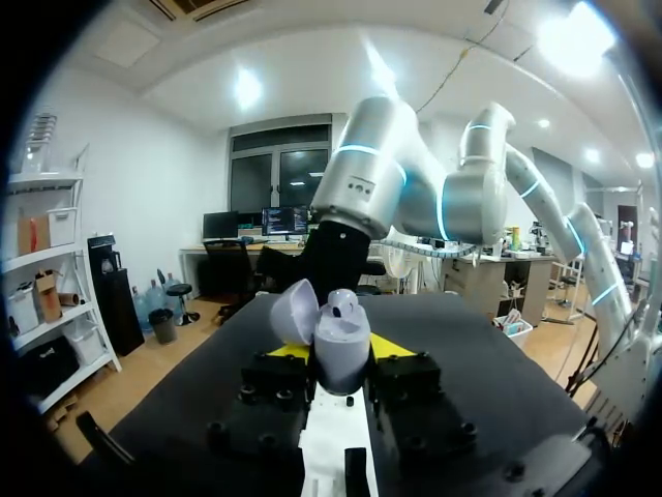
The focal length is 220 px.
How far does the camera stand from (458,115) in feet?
7.03

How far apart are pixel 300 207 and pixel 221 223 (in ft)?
3.51

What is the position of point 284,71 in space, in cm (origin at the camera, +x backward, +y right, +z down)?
(-149.3, -53.2, -173.2)

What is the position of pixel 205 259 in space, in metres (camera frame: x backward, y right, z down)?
(-2.572, -1.853, 0.083)

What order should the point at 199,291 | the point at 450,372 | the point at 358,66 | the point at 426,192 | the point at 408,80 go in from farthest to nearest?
the point at 199,291, the point at 408,80, the point at 358,66, the point at 450,372, the point at 426,192

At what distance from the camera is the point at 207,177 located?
259.0cm

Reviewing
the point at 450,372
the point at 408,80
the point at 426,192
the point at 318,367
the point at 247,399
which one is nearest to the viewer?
the point at 247,399

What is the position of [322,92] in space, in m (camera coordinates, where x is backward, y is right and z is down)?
(-1.958, -0.208, -1.803)

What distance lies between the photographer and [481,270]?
4.150ft

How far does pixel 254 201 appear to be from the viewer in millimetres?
2985

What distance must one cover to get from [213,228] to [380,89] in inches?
103.07

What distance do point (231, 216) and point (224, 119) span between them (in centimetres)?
138.3

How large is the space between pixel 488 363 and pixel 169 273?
2.80 metres

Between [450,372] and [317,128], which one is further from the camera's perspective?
[317,128]

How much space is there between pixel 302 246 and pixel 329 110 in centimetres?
182.5

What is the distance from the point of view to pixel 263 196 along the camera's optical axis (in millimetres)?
2968

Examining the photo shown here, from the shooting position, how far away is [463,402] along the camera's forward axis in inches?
8.63

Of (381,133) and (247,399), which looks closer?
(247,399)

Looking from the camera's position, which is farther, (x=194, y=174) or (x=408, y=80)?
(x=194, y=174)

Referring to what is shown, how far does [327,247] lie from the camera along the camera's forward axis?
0.713 feet

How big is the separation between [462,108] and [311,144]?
6.908 ft

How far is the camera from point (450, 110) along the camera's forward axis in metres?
2.06

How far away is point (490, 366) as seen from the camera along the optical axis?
0.927 feet
